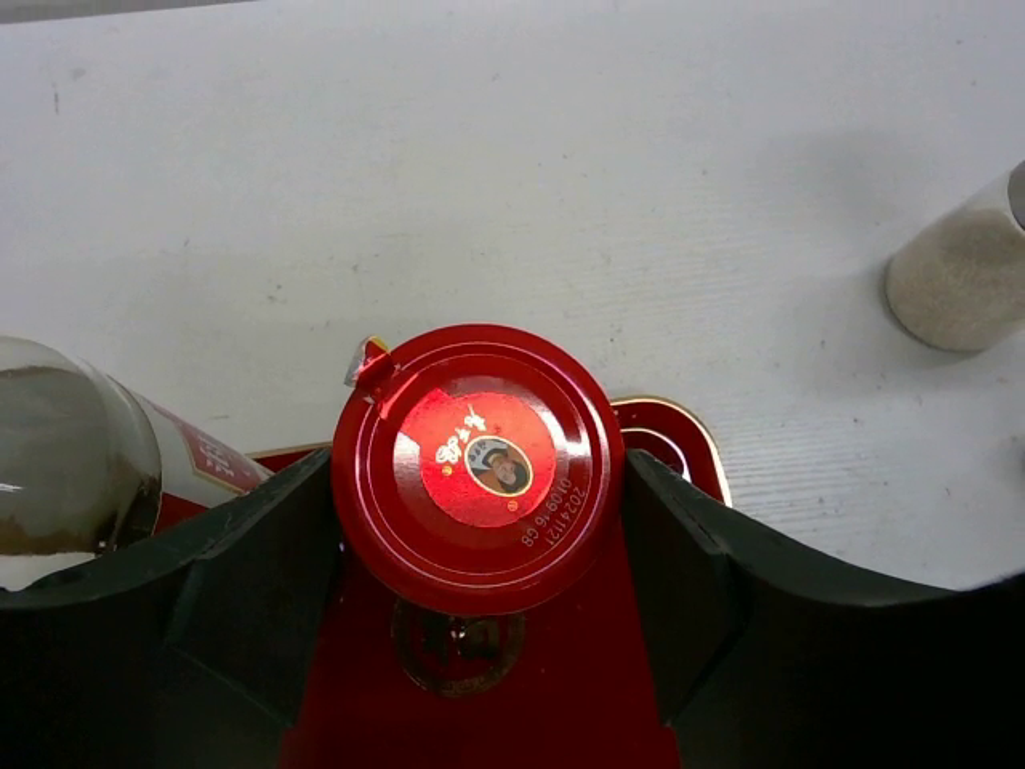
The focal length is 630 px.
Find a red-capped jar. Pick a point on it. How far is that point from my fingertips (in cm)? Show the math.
Where the fingertips would meet: pixel (480, 463), depth ~ 14.9 cm
Red-capped jar: pixel (478, 449), depth ~ 13.5 cm
Ahead = object depth - fingertip depth = 13.5 - 14.9 = -1.4 cm
Right of the fingertips ~ 0.0 cm
Down from the fingertips ~ -0.5 cm
Total distance = sqrt(ahead**2 + right**2 + down**2) = sqrt((-1.4)**2 + 0.0**2 + (-0.5)**2) = 1.5 cm
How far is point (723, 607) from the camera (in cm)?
8.2
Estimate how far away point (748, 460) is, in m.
0.28
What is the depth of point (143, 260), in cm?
32.3
